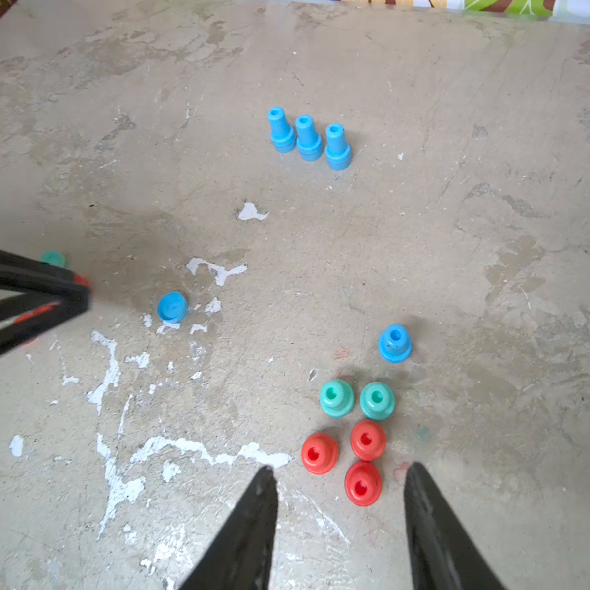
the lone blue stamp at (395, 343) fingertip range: 163 mm
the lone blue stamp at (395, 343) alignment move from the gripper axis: right 42 mm and down 56 mm
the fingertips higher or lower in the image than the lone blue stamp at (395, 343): lower
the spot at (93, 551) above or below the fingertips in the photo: below
